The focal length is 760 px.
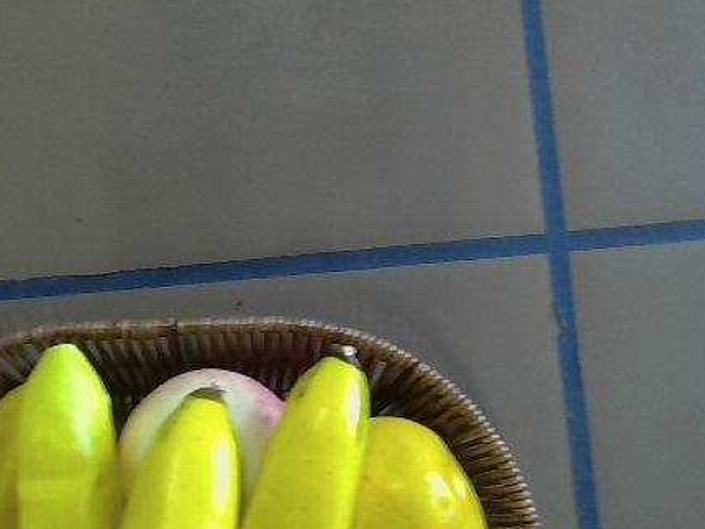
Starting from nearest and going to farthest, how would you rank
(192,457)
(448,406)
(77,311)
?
1. (192,457)
2. (448,406)
3. (77,311)

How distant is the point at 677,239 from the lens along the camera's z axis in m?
0.384

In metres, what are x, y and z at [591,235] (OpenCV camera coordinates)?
(0.117, -0.014, 0.383)

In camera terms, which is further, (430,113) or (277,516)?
(430,113)

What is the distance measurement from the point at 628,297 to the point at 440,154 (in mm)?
115

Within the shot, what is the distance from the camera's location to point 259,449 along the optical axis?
29.0 cm

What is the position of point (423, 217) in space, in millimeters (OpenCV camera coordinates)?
(35, -23, 382)

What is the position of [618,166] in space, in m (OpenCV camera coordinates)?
(0.131, -0.048, 0.387)

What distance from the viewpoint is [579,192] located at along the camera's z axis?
1.264ft

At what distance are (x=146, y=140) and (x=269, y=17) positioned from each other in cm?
8.9

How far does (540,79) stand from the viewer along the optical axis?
1.285 ft

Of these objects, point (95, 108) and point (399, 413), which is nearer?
point (399, 413)

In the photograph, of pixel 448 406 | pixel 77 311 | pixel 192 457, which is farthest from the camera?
pixel 77 311

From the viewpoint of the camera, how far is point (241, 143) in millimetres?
384

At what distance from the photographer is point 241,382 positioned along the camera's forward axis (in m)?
0.314

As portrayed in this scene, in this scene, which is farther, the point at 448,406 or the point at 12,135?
the point at 12,135

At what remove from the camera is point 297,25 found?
392 millimetres

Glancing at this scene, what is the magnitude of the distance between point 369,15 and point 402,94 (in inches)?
1.73

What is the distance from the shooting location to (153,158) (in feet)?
1.252

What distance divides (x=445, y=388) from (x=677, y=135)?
0.179 metres

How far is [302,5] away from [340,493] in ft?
0.820

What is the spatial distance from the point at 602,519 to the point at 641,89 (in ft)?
0.697

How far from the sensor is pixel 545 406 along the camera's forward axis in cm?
37.2
